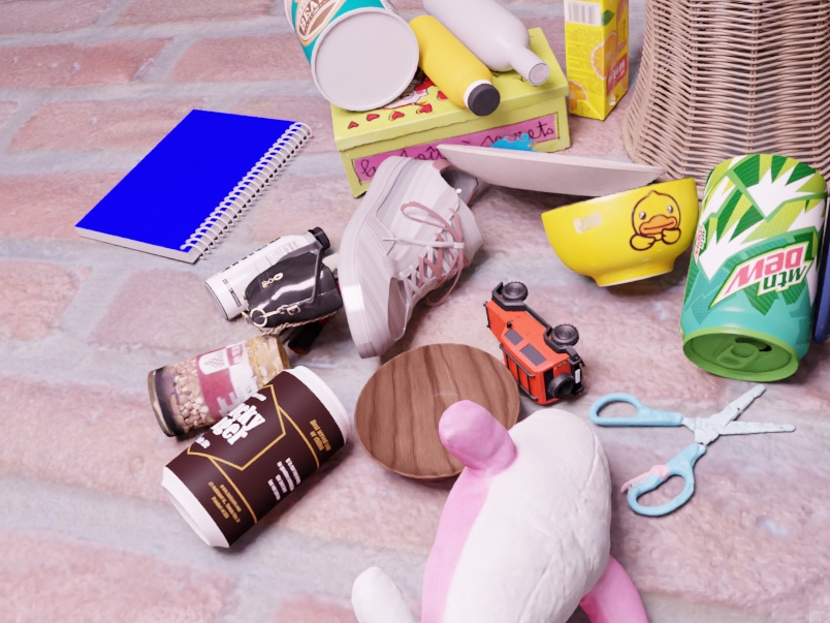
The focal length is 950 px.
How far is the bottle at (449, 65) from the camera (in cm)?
86.9
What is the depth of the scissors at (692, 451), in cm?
64.8
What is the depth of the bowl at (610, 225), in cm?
73.3
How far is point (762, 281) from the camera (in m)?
0.62
